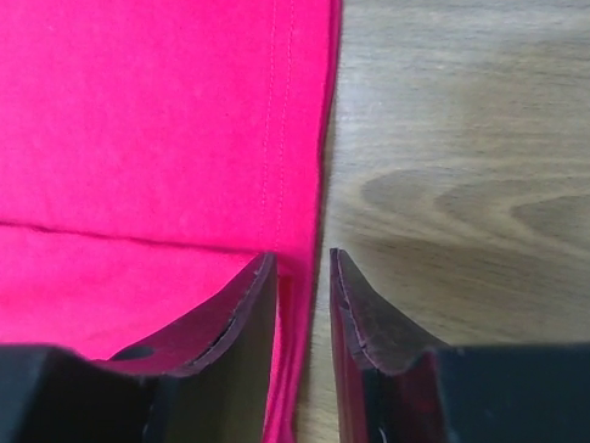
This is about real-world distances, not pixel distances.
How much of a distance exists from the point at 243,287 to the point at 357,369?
48mm

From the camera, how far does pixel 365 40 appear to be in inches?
6.09

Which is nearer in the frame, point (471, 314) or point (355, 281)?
point (355, 281)

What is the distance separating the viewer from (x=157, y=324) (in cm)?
20.7

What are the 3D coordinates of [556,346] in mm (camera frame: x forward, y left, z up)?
(34, -19, -9)

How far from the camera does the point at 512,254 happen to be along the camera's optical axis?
151 mm

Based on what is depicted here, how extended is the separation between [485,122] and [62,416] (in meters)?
0.140

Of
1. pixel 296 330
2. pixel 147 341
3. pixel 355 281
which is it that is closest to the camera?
pixel 147 341

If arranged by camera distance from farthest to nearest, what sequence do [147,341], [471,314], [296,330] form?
[296,330] → [471,314] → [147,341]

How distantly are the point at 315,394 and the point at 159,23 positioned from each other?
0.506ft

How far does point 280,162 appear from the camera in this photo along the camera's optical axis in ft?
0.571

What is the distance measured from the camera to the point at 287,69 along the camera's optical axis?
0.165m

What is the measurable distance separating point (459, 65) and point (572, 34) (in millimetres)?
32

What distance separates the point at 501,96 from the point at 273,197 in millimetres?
85

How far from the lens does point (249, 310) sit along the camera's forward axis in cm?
10.4

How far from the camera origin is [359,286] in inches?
4.33

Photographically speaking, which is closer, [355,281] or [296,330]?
[355,281]

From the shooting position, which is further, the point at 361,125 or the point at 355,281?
the point at 361,125

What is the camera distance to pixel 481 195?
5.93 inches

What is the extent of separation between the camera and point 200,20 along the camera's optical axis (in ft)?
0.568

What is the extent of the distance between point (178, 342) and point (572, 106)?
0.126m

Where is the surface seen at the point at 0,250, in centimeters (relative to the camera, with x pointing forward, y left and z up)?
(23.7, 14.1, -1.4)

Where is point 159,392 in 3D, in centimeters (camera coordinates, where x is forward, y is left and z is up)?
(5.1, 1.4, -1.8)
